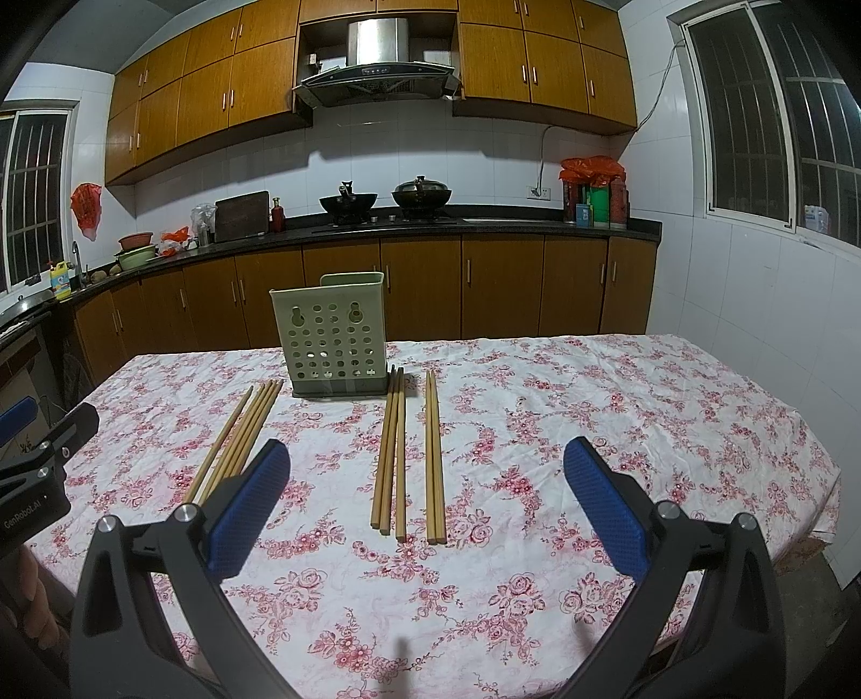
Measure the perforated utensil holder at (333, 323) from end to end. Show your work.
Real size ≈ 15.6 cm
Edges: (326, 275), (332, 395)
Apparent size = √((332 - 326)² + (395 - 275)²) = 120 px
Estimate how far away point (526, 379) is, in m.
0.446
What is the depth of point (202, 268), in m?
1.422
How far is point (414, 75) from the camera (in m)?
1.262
